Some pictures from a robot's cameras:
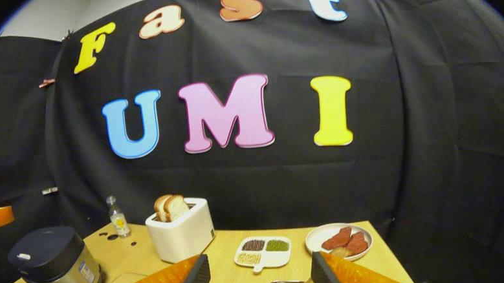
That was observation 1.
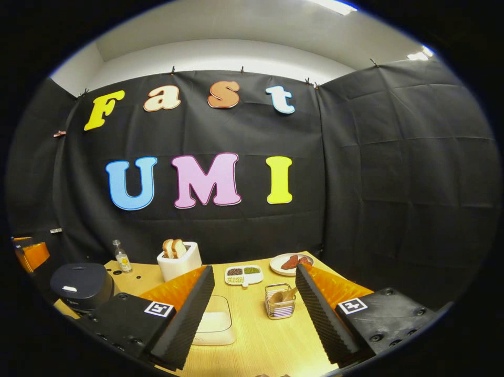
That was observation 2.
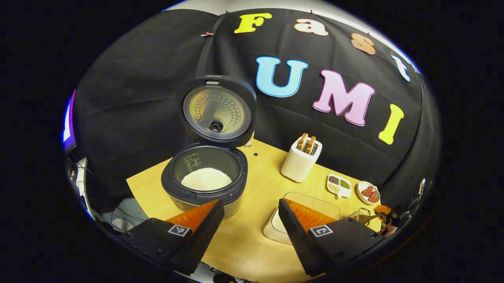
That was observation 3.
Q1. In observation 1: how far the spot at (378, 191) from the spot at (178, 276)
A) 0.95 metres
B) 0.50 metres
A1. A) 0.95 metres

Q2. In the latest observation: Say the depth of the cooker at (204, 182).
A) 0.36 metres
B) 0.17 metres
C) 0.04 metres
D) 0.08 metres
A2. A) 0.36 metres

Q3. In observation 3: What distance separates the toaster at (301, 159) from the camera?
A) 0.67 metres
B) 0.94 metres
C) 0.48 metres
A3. C) 0.48 metres

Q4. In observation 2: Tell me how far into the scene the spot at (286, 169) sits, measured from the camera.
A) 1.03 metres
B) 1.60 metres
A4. A) 1.03 metres

